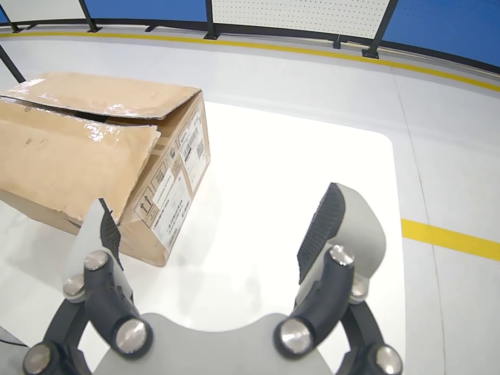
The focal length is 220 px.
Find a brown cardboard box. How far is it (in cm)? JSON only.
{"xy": [43, 152], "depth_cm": 26.3}
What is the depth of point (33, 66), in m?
2.031
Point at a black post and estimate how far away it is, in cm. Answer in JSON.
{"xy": [94, 27], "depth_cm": 243.9}
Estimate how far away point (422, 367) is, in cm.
66.3
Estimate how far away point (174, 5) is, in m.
2.100
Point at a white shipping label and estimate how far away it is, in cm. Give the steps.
Location: (168, 221)
Edge pixels: (159, 240), (185, 183)
Size in pixels = √((185 − 159)² + (240 − 183)²) = 63 px
True size ≈ 9.5 cm
Depth = focal length × true size ÷ size in pixels = 220 × 9.5 ÷ 63 = 33.2 cm
